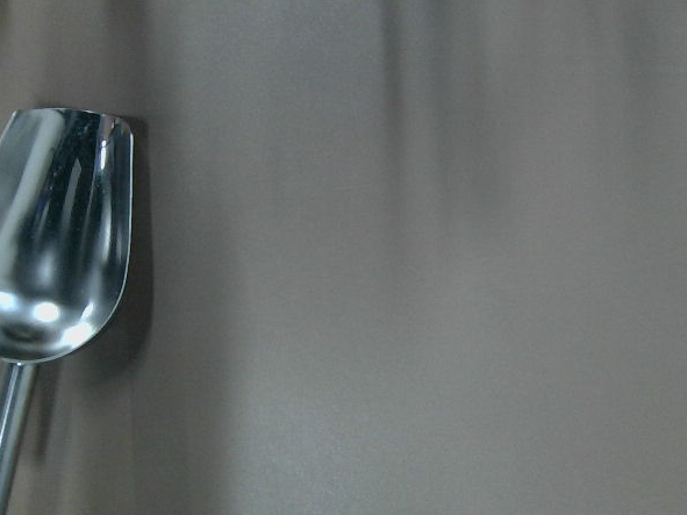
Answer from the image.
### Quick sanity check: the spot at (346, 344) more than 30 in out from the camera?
No

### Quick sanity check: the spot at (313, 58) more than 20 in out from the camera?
No

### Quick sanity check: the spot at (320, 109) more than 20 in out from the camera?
No

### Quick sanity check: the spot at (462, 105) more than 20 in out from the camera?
No

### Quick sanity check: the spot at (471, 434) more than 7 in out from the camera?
Yes

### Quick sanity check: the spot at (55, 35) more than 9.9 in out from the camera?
Yes

